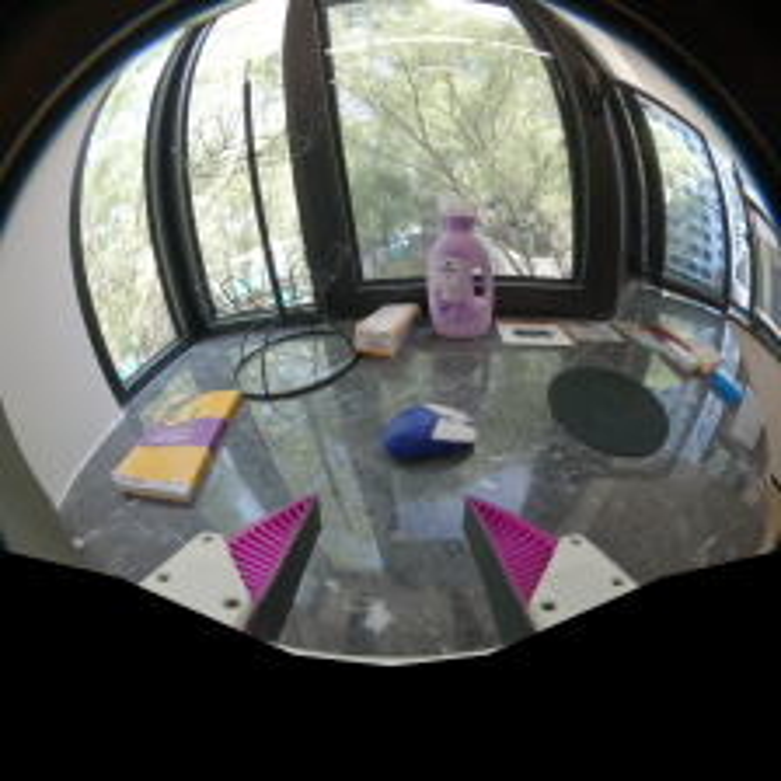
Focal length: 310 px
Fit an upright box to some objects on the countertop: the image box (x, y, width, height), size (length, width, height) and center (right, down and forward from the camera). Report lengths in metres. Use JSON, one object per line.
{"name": "blue and white mouse", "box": [384, 404, 94, 56], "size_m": [0.099, 0.043, 0.043], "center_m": [0.045, 0.051, 0.338]}

